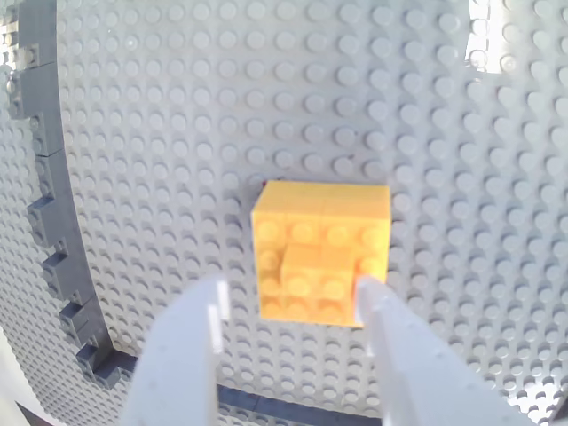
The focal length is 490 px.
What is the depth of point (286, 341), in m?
0.163
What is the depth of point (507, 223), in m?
0.124
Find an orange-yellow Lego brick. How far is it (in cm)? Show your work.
Position in the image: (322, 234)
Opposite edges: (255, 250), (387, 257)
Span in pixels = sqrt((387 - 255)**2 + (257 - 250)**2) = 132 px
Actual span ~ 3.2 cm
Distance from the camera = focal length * actual span / span in pixels = 490 * 3.2 / 132 = 11.9 cm
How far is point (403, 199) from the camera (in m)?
0.130
